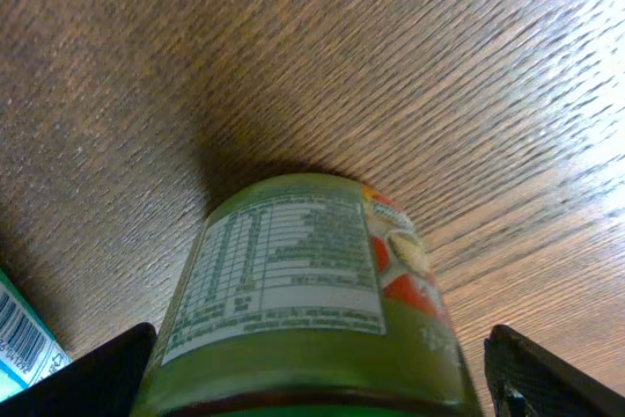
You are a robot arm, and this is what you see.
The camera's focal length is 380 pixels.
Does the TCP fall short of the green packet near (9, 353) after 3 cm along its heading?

no

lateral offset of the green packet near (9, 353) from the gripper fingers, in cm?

left by 9.3

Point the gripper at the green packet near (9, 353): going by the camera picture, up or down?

down

